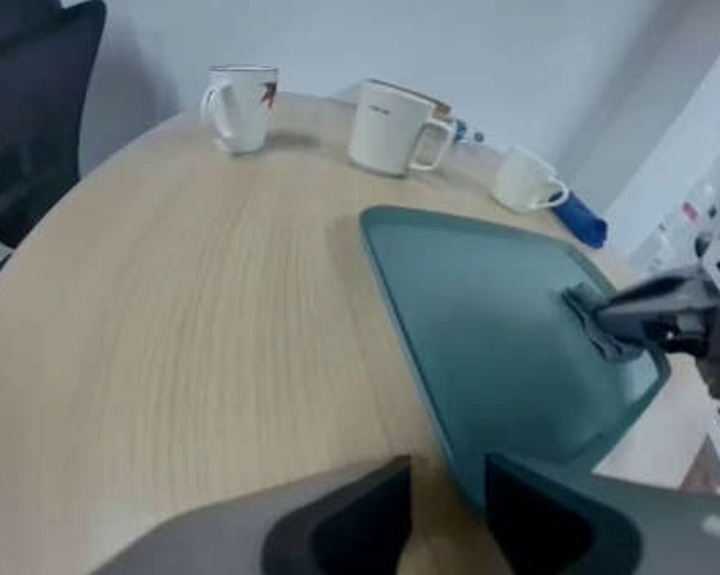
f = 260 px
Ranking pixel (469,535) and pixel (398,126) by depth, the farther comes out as pixel (398,126).
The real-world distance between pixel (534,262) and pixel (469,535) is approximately 273 mm.
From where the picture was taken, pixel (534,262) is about 248 mm away.
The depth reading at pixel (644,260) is 891 mm.
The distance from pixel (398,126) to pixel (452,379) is 282 mm.
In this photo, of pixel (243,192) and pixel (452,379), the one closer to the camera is pixel (452,379).
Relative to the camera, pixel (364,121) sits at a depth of 290 mm.
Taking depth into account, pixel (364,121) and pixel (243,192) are 160 mm apart.
